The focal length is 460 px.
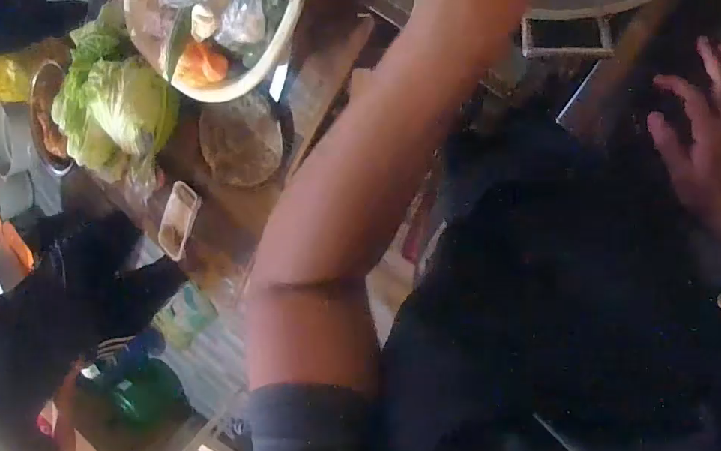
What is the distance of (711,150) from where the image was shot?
30.6 centimetres

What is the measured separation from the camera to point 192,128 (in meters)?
0.80

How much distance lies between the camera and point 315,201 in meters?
0.28

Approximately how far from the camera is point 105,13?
70.5 centimetres

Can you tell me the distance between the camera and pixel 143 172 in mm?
712

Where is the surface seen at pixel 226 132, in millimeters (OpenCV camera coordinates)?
(-237, -156, 773)

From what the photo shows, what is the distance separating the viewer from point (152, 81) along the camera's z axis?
665mm

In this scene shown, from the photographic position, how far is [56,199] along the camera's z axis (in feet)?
7.20

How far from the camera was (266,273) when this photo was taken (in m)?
0.31

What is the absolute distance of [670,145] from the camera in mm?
327

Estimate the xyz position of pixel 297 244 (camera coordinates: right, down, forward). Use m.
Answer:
(-0.041, 0.013, 0.296)
